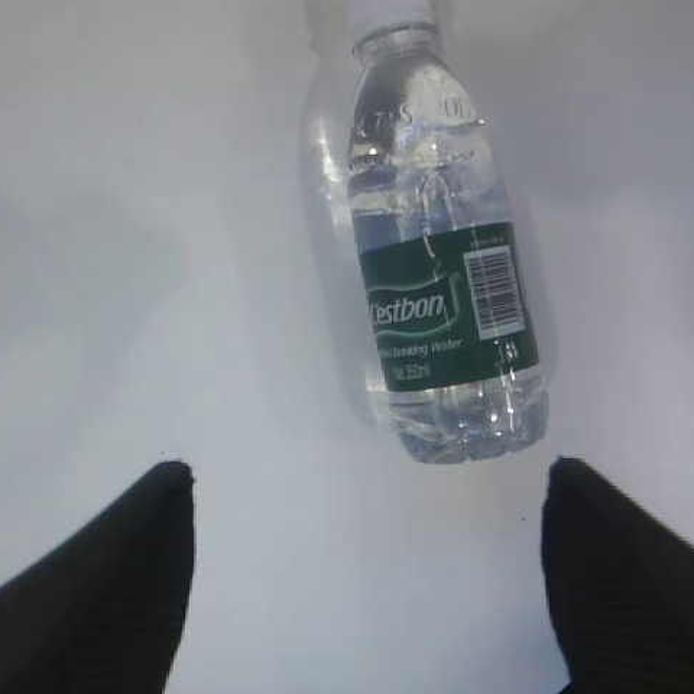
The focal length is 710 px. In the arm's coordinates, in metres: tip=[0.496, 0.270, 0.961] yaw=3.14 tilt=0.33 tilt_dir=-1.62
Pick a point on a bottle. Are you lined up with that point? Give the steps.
Bottle: at (427, 188)
Where the gripper would land: (354, 378)
Gap right in the image ≈ 0.026 m
Gap up in the image ≈ 0.076 m
Image right, in the arm's axes = (cos(yaw), sin(yaw)) = (cos(3.14), sin(3.14)) = (-1.000, 0.002)
Image up, in the arm's axes = (-sin(yaw), cos(yaw)) = (-0.002, -1.000)
Move = gap right * image right + gap up * image up = 0.026 * (-1.000, 0.002) + 0.076 * (-0.002, -1.000) = (-0.026, -0.076) m
New position = tip + move = (0.496, 0.270) + (-0.026, -0.076) = (0.470, 0.194) m
Length of the move = sqrt((-0.026)^2 + (-0.076)^2) = 0.080 m
Lined up (within 0.02 m)? 0.080 >= 0.02, so no
